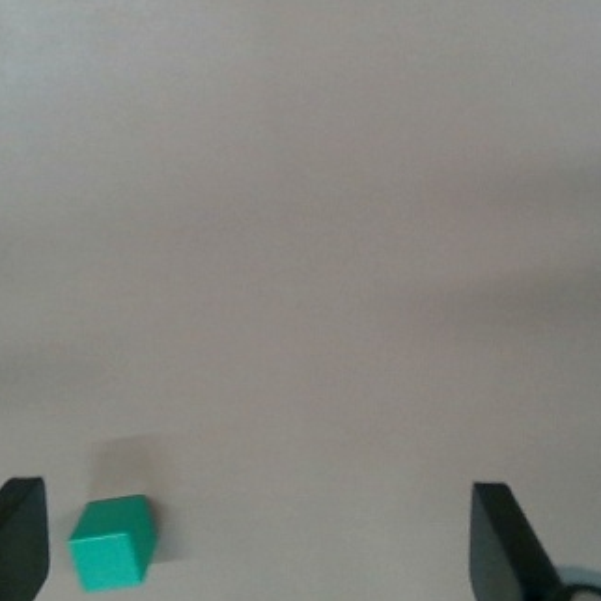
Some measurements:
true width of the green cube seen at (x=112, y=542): 65 millimetres
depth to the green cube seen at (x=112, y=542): 550 millimetres
